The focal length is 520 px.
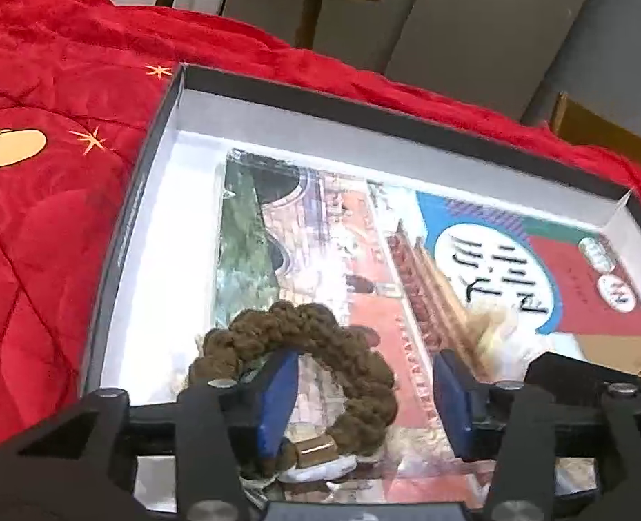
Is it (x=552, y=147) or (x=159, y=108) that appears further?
(x=552, y=147)

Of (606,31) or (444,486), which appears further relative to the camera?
(606,31)

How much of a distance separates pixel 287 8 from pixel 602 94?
2.852 ft

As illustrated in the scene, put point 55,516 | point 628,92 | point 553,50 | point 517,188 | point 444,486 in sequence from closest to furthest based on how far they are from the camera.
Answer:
1. point 55,516
2. point 444,486
3. point 517,188
4. point 628,92
5. point 553,50

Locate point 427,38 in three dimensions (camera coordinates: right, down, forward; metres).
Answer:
(0.273, -0.584, 1.249)

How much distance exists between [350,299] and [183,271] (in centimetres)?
7.0

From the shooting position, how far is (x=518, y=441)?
78 millimetres

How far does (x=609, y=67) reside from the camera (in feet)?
3.85

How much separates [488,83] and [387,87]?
43.52 inches

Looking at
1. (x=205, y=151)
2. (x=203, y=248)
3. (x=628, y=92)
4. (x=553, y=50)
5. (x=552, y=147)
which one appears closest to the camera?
(x=203, y=248)

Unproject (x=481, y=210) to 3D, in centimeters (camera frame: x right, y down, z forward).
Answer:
(9.7, -3.0, 30.0)

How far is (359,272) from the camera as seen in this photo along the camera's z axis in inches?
9.12

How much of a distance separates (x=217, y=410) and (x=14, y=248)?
0.15 m

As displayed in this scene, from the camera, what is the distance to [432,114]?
0.38m

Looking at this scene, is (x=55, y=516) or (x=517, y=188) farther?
(x=517, y=188)

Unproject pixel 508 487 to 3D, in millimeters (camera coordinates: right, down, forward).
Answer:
(26, 33, 65)

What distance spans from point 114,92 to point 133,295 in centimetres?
16.8

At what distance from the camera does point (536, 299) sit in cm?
25.9

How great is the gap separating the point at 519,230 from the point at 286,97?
0.524ft

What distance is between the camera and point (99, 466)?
0.235ft

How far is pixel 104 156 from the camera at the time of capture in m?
0.25

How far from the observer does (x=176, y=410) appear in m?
0.09

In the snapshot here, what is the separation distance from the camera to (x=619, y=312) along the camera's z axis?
275 mm
